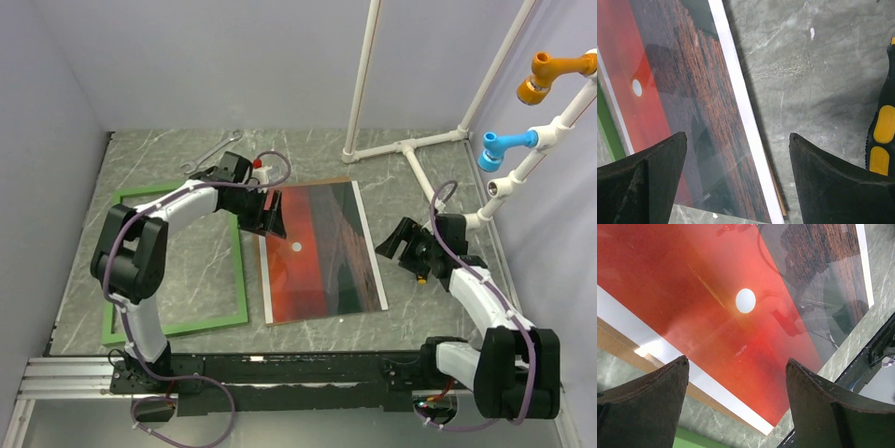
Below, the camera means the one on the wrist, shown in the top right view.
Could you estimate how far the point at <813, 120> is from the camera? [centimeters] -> roughly 17.4 centimeters
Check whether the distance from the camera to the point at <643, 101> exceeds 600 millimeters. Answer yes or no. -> no
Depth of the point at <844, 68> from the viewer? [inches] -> roughly 5.9 inches
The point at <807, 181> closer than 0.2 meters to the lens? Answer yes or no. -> yes
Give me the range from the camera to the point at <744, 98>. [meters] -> roughly 0.202 meters
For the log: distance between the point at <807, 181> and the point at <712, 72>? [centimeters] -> roughly 15.5 centimeters
